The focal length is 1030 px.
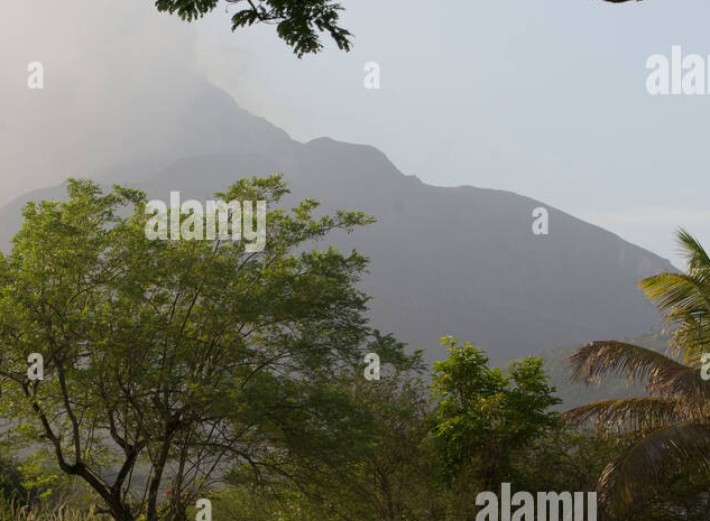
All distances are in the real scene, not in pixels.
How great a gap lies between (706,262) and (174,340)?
10.5 m

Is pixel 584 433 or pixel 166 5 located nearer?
pixel 166 5

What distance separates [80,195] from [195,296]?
3148mm

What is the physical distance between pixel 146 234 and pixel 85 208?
1325 millimetres

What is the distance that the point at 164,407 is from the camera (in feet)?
64.2

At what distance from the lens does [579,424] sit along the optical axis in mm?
22007

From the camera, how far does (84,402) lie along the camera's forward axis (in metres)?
19.3

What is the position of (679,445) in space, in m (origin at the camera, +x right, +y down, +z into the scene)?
(5.78, 3.36, 19.60)

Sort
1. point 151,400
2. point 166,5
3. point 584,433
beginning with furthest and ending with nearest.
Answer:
point 584,433, point 151,400, point 166,5

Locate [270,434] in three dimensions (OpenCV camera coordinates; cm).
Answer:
(-164, 337, 1983)

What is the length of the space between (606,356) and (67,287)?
1037cm

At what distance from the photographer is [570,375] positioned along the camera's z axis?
69.0ft

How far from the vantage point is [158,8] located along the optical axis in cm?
951

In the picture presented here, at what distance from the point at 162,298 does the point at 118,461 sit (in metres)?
3.46

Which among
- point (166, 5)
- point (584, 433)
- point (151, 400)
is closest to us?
point (166, 5)

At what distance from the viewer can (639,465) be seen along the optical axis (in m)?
19.1

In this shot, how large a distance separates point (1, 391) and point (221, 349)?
175 inches

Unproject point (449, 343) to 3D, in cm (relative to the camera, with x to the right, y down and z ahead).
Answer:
(205, 186, 2348)

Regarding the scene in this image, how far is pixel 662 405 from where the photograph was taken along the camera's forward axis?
20831 millimetres

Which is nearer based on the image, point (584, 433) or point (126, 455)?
point (126, 455)

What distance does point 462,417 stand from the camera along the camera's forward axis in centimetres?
2172

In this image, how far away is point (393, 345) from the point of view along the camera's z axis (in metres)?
22.6
